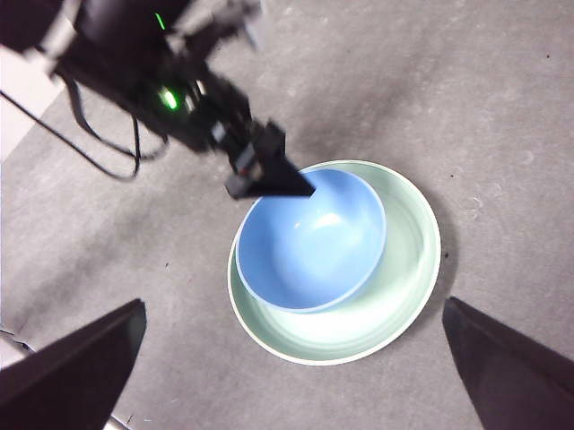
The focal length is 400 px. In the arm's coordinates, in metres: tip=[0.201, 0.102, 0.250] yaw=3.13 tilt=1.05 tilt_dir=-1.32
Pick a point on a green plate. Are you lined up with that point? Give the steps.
Green plate: pixel (347, 331)
Where the gripper would land if it went straight down: (423, 424)
Offset right in the picture: about -0.049 m
Offset up in the picture: about 0.071 m
Picture right, in the arm's axes = (cos(yaw), sin(yaw)) = (cos(3.13), sin(3.13)) = (-1.000, 0.012)
Picture up, in the arm's axes = (-sin(yaw), cos(yaw)) = (-0.012, -1.000)
Move = offset right * picture right + offset up * picture up = -0.049 * (-1.000, 0.012) + 0.071 * (-0.012, -1.000) = (0.048, -0.072) m
New position = tip + move = (0.201, 0.102) + (0.048, -0.072) = (0.249, 0.030) m
Distance to move = sqrt(0.048^2 + (-0.072)^2) = 0.087 m
Lined up (within 0.02 m)? 0.087 >= 0.02, so no
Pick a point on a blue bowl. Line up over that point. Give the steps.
Blue bowl: pixel (309, 250)
Where the gripper would land if it went straight down: (423, 424)
Offset right in the picture: about -0.079 m
Offset up in the picture: about 0.154 m
Picture right, in the arm's axes = (cos(yaw), sin(yaw)) = (cos(3.13), sin(3.13)) = (-1.000, 0.012)
Picture up, in the arm's axes = (-sin(yaw), cos(yaw)) = (-0.012, -1.000)
Move = offset right * picture right + offset up * picture up = -0.079 * (-1.000, 0.012) + 0.154 * (-0.012, -1.000) = (0.077, -0.155) m
New position = tip + move = (0.201, 0.102) + (0.077, -0.155) = (0.278, -0.053) m
Distance to move = sqrt(0.077^2 + (-0.155)^2) = 0.173 m
Lined up before the move (within 0.02 m)? 0.173 >= 0.02, so no
